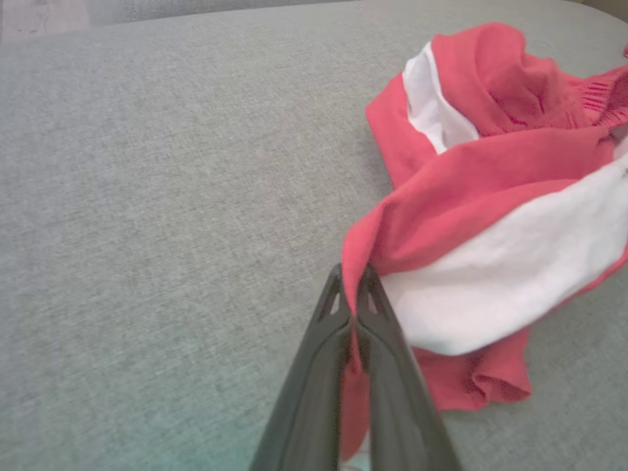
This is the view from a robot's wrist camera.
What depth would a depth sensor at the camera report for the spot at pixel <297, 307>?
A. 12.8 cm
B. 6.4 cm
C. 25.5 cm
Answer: A. 12.8 cm
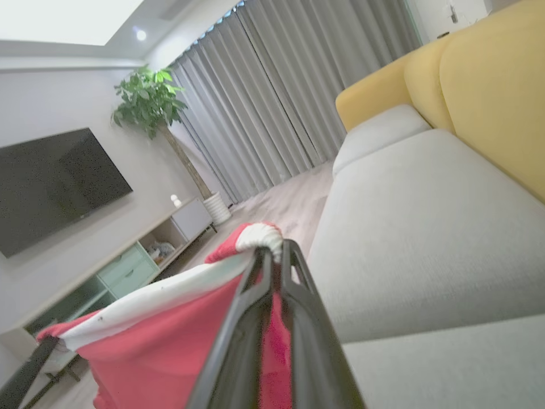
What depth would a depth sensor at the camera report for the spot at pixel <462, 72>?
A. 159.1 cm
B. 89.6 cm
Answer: B. 89.6 cm
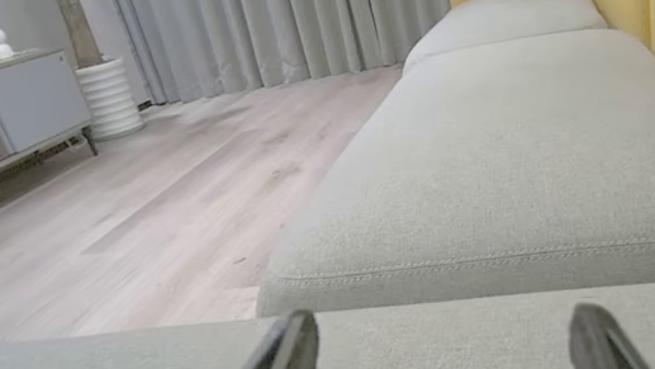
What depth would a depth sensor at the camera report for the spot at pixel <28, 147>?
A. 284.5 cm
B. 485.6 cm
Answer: A. 284.5 cm
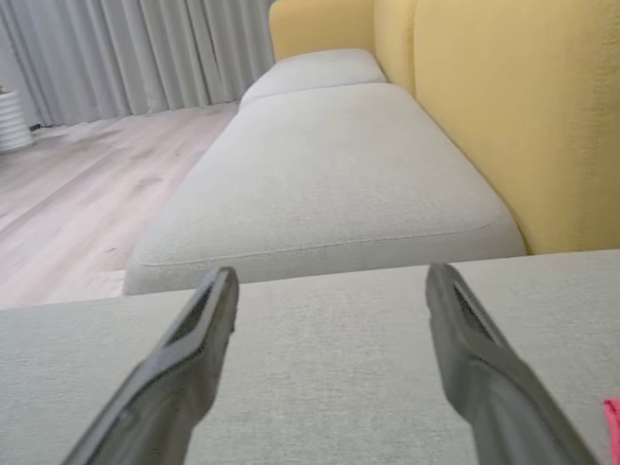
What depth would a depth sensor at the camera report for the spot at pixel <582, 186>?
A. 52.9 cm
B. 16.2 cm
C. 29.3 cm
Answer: A. 52.9 cm
